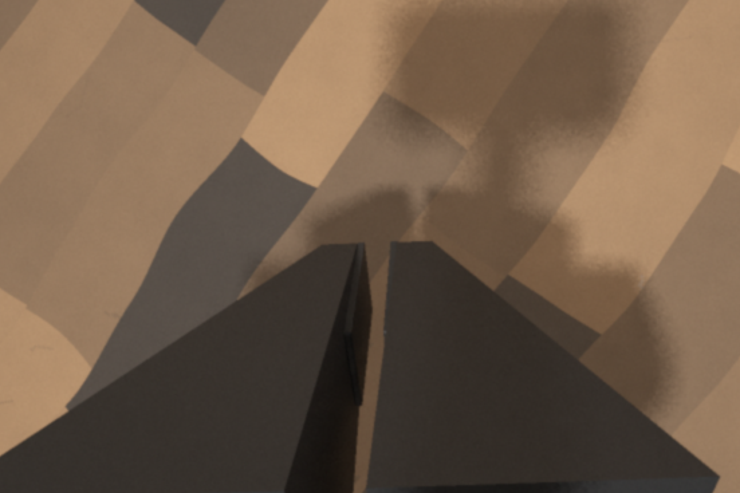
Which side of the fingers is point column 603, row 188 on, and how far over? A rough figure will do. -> right 6 centimeters
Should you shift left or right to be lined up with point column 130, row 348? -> left
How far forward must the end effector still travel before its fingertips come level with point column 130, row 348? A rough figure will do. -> 4 centimeters
